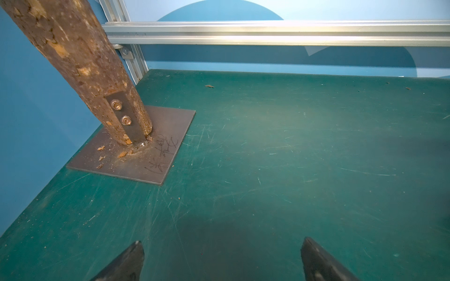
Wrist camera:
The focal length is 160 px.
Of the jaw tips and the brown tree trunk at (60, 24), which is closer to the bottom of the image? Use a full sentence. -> The jaw tips are closer to the bottom edge than the brown tree trunk at (60, 24).
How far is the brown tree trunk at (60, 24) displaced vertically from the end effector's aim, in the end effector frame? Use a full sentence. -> According to the wrist camera, the brown tree trunk sits relative to the claw's center line at 4.5 inches up.
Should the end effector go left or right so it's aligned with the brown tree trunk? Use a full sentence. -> Measured against the claw, the brown tree trunk lies left.
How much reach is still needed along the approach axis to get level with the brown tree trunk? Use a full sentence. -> Ignoring sideways offset, the brown tree trunk is ahead of the fingertips along the approach axis by 3.3 inches.
